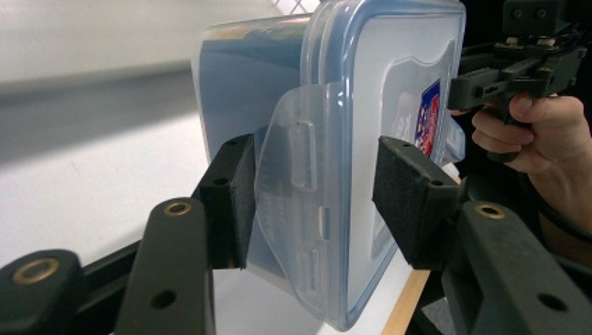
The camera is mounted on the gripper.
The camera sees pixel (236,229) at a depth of 81 mm.
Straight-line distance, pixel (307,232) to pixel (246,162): 37 mm.
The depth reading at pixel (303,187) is 105 mm.
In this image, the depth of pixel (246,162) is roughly 97 mm.
